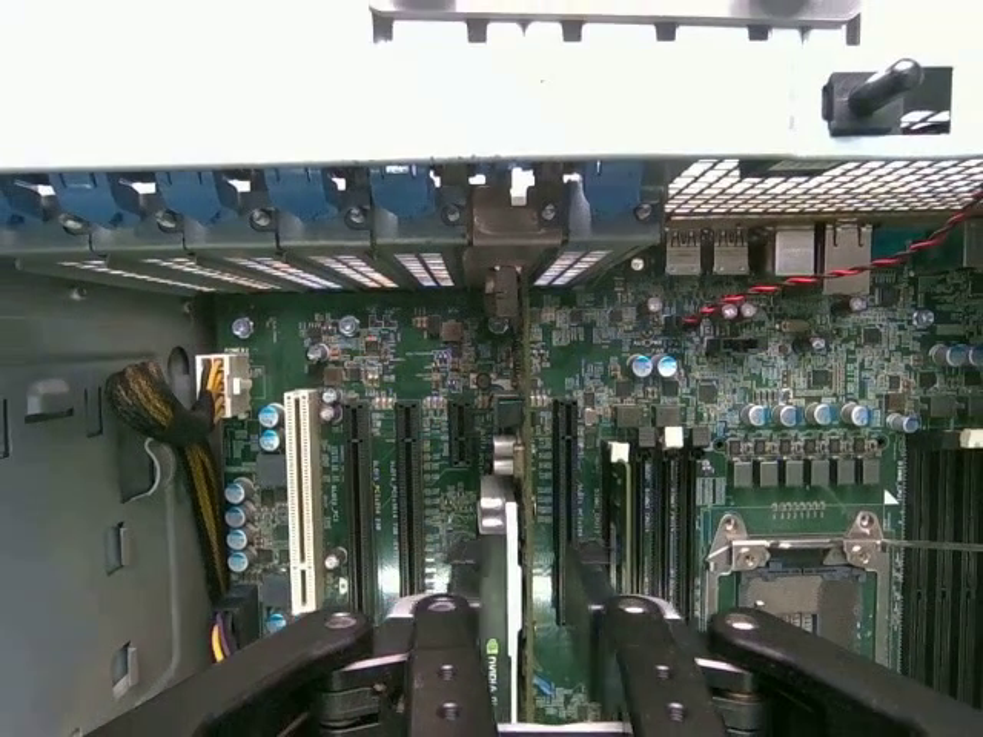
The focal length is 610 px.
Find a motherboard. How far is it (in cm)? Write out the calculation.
Position in the image: (728, 449)
Edge pixels: (228, 505), (911, 470)
Span in pixels = sqrt((911 - 228)^2 + (505 - 470)^2) = 684 px
Real span: about 27.5 cm
Depth = focal length * real span / span in pixels = 610 * 27.5 / 684 = 24.5 cm
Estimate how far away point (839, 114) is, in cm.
8.9
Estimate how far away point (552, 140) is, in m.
0.088
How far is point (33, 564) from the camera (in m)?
0.148
